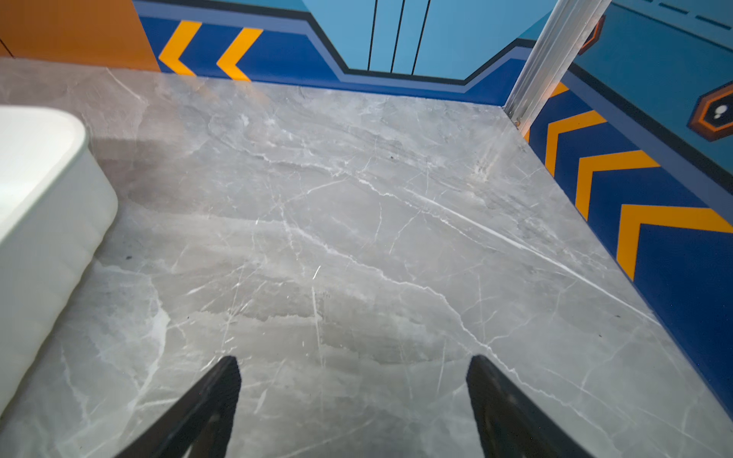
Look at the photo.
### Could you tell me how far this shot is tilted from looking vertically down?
40°.

